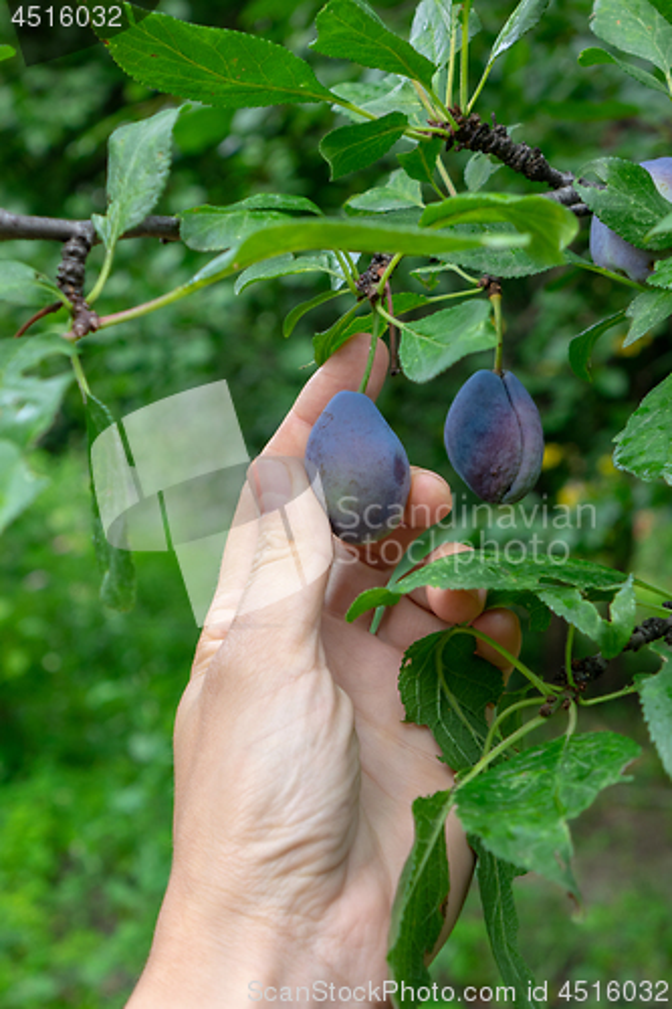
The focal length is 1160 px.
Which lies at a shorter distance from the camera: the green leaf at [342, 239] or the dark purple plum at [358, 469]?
The green leaf.

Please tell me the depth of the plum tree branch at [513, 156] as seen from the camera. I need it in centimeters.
35.8 cm.

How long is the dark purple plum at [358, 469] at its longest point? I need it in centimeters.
4.7 cm.

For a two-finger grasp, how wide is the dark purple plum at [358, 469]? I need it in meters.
0.031 m.

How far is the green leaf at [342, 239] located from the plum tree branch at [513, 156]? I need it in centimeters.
12.4 cm.

